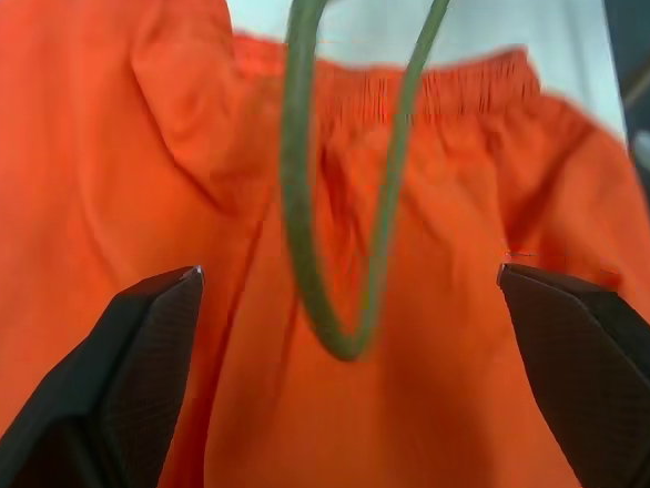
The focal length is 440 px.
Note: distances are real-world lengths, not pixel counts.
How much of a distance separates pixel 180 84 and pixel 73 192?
6.5 centimetres

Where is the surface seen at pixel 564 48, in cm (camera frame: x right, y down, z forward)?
(17.1, -14.0, 31.4)

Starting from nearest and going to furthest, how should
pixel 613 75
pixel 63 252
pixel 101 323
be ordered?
pixel 101 323 → pixel 63 252 → pixel 613 75

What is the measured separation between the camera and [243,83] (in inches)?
7.83

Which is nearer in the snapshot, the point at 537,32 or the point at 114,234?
the point at 114,234

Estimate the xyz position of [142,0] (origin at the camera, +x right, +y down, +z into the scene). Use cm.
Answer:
(-8.4, -11.3, 19.9)

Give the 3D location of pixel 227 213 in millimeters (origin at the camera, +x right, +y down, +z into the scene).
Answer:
(-39, -12, 175)

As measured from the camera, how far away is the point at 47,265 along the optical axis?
0.524ft

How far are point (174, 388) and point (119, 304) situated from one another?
20mm

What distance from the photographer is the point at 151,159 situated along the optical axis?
0.18m

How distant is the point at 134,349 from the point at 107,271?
0.11 m

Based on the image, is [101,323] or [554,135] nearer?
[101,323]

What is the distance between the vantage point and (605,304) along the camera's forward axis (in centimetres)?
7.3

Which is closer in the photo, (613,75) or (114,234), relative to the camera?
(114,234)

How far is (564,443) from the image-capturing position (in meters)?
0.08

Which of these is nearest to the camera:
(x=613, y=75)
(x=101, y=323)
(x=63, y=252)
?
(x=101, y=323)

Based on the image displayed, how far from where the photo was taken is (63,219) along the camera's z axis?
0.16 m

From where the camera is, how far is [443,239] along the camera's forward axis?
165 mm

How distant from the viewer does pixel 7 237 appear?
16.3 cm

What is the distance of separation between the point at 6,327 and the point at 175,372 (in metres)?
0.11

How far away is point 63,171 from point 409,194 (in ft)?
0.45

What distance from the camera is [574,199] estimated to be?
0.19 meters

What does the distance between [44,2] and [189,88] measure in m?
0.08
